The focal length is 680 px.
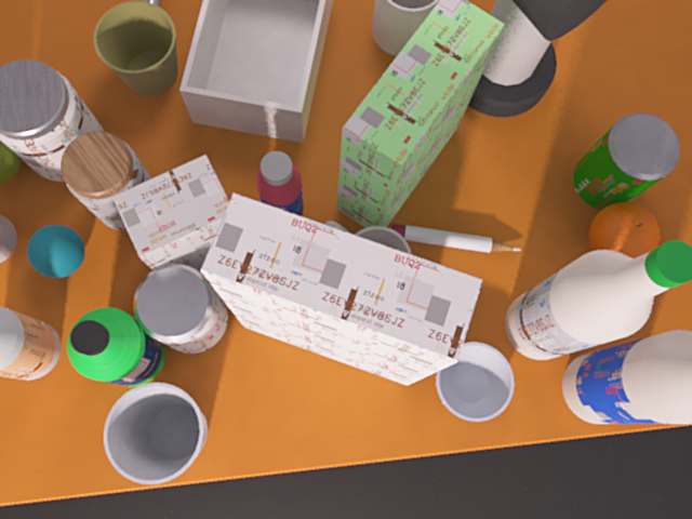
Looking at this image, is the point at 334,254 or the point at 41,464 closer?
the point at 334,254

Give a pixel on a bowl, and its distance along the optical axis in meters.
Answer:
(476, 383), 0.731 meters

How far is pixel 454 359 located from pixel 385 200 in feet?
0.758

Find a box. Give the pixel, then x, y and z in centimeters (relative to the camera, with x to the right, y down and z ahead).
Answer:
[413,110], at (5.7, -12.5, 57.1)

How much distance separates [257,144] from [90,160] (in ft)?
0.662

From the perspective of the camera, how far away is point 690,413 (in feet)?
1.757

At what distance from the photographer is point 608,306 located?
0.534m

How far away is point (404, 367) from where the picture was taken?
588 mm

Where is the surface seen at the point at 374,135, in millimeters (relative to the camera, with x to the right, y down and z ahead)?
(24, -103, 565)

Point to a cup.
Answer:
(138, 47)

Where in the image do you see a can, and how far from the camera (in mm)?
[626, 160], 684 mm

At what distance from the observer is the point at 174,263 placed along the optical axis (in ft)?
2.167

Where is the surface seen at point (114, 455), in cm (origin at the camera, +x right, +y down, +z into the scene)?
(-20.7, 17.5, 60.7)

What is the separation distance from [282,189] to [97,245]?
0.238 meters

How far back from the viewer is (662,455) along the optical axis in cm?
155.4

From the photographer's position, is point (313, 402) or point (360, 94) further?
point (360, 94)

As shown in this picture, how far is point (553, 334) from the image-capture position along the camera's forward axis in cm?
62.7

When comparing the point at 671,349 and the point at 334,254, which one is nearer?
the point at 334,254

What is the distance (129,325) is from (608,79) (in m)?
0.624

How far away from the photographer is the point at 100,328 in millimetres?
587

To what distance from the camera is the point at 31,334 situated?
65.6cm
